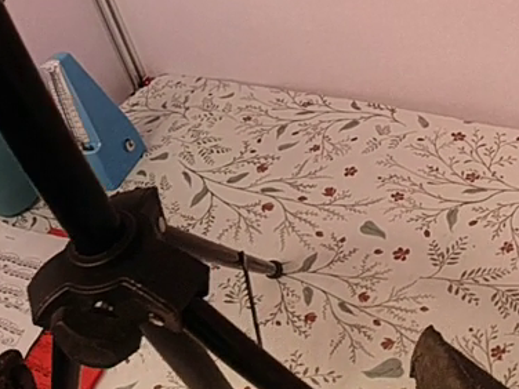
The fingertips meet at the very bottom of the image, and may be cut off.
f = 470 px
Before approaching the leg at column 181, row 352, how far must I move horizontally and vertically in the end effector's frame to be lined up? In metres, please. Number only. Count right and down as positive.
-0.016, 0.069

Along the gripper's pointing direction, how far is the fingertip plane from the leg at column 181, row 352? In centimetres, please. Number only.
6.2

